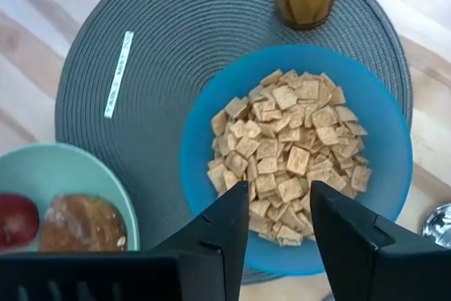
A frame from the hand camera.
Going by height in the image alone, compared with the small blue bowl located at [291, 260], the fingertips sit higher.
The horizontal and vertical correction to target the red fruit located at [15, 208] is 263mm left and 96mm down.
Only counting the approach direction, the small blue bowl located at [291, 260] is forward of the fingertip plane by 78mm.
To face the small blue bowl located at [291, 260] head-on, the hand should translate 13mm right and 103mm down.
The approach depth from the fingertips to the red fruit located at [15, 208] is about 141mm.
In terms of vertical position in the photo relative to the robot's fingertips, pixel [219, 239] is further down.
